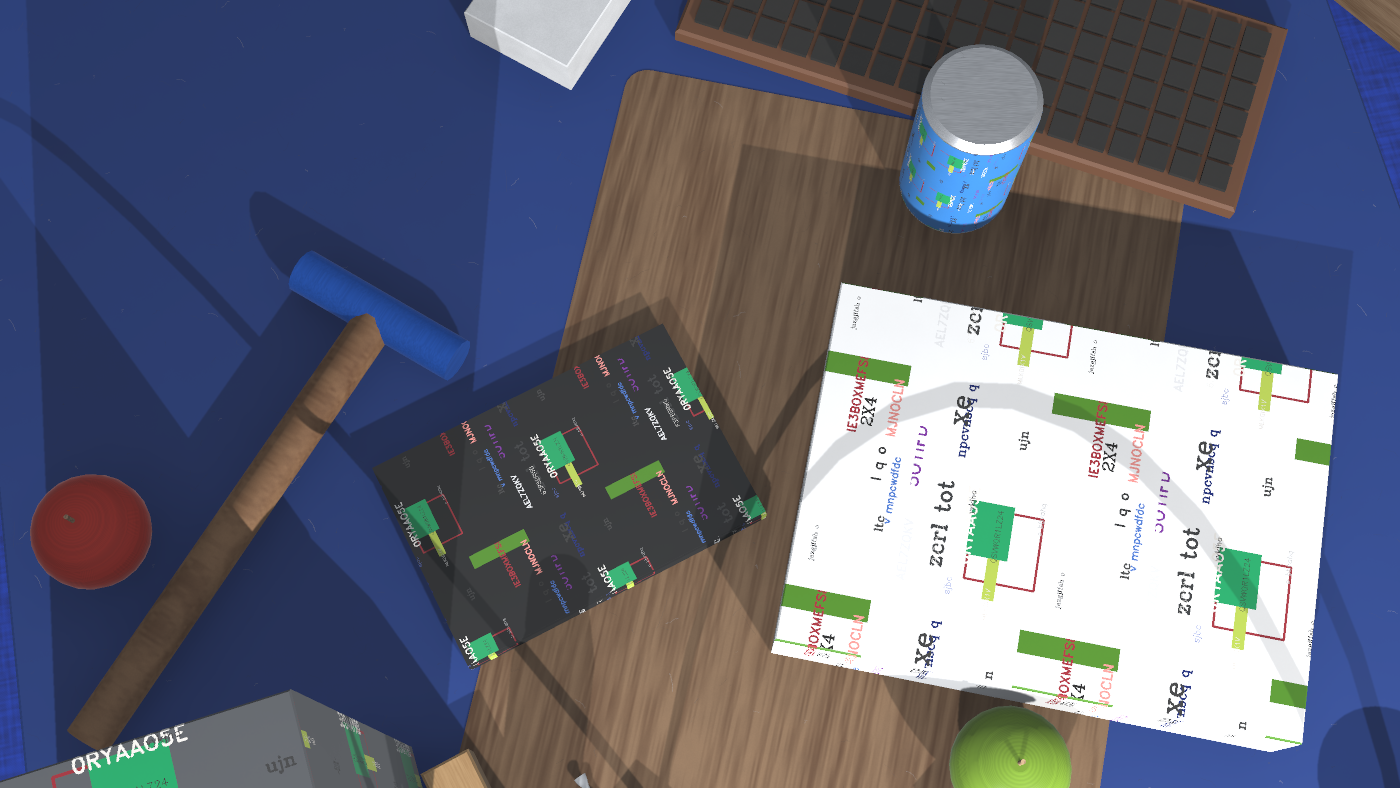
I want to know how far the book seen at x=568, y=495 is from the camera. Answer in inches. 38.1
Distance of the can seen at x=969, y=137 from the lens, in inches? 35.8
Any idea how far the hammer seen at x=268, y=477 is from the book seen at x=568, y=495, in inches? 6.7
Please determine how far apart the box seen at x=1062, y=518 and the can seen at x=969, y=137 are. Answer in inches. 8.4
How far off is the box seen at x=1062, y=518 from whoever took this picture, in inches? 36.2
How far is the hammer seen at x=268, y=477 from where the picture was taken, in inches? 37.7
